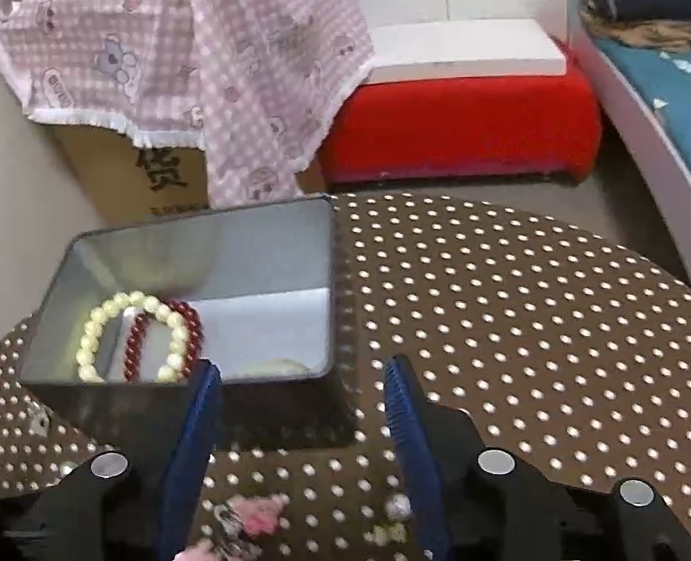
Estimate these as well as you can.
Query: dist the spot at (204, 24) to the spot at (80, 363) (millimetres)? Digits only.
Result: 567
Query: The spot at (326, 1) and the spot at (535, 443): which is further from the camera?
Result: spot at (326, 1)
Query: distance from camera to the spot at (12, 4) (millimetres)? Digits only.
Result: 641
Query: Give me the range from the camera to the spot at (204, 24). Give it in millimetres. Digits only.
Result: 602
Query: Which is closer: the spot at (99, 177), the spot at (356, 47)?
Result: spot at (99, 177)
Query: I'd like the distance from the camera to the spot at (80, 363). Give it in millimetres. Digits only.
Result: 220
